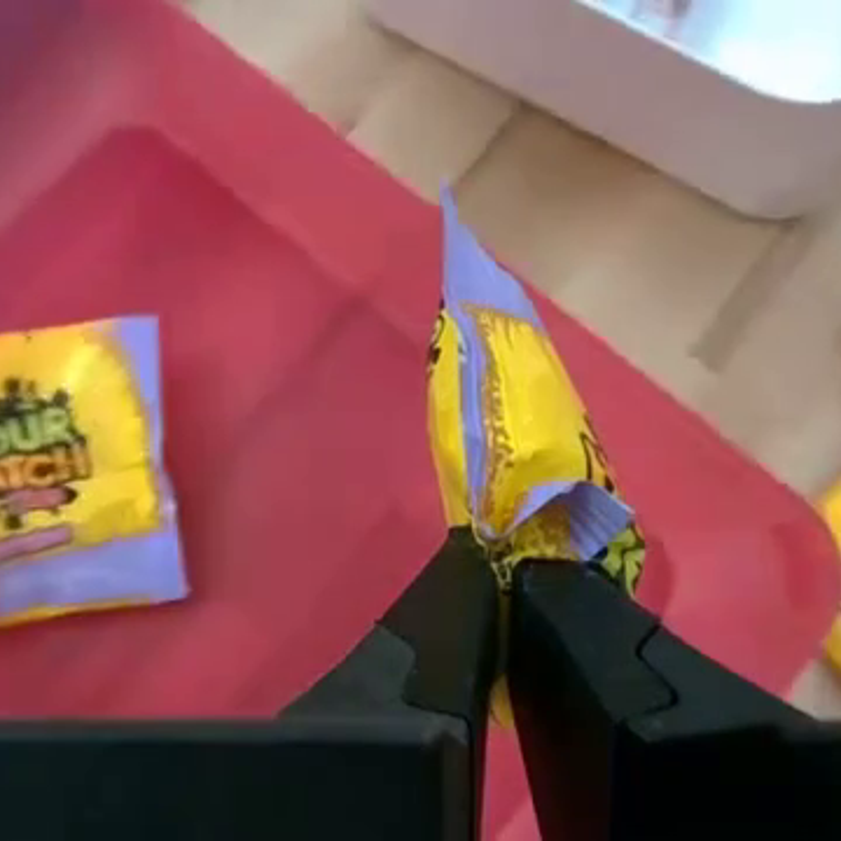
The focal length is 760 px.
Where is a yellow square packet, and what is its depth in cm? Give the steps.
Location: (50, 545)
Edges: (12, 335), (44, 618)
Size in pixels = sqrt((44 - 12)^2 + (618 - 335)^2) = 285 px
Physical size: about 8.1 cm
Depth = focal length * physical size / size in pixels = 760 * 8.1 / 285 = 21.6 cm
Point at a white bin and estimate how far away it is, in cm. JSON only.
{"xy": [755, 92], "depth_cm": 19.7}
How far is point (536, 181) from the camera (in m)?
0.252
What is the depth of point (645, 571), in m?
0.229
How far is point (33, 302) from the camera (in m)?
0.235
